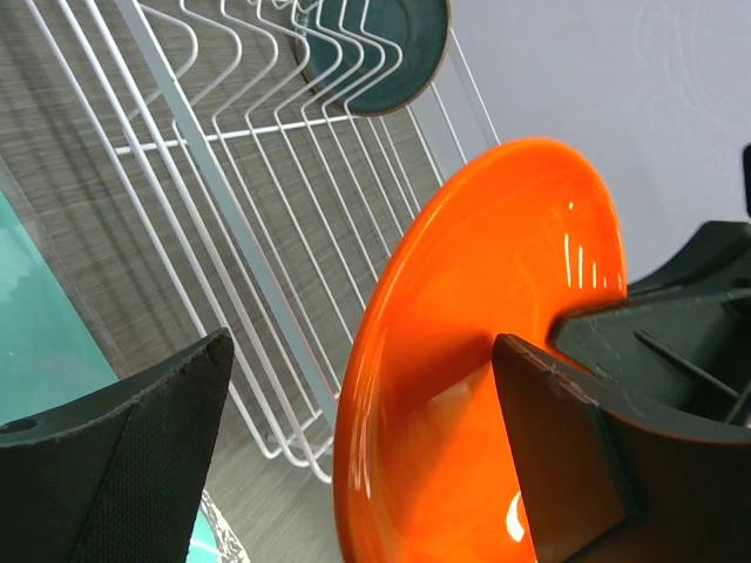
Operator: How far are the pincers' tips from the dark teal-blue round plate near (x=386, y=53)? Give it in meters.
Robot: 0.327
